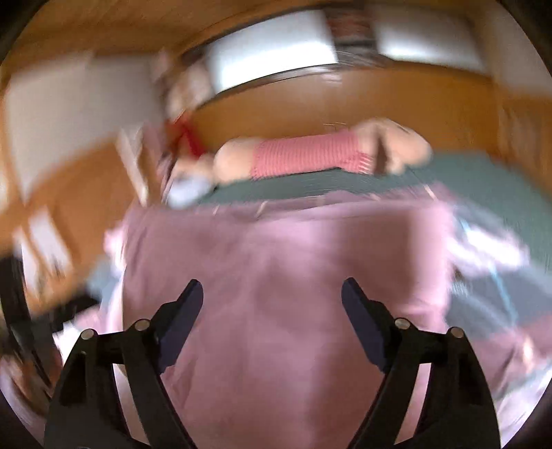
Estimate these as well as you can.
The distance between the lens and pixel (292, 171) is 0.951 metres.
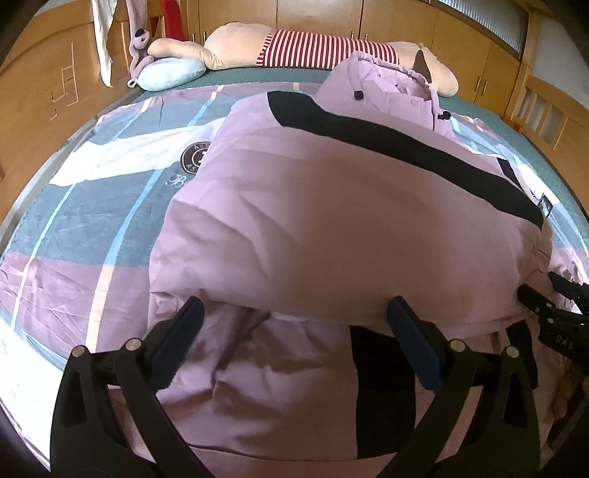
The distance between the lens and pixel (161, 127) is 0.342 metres.
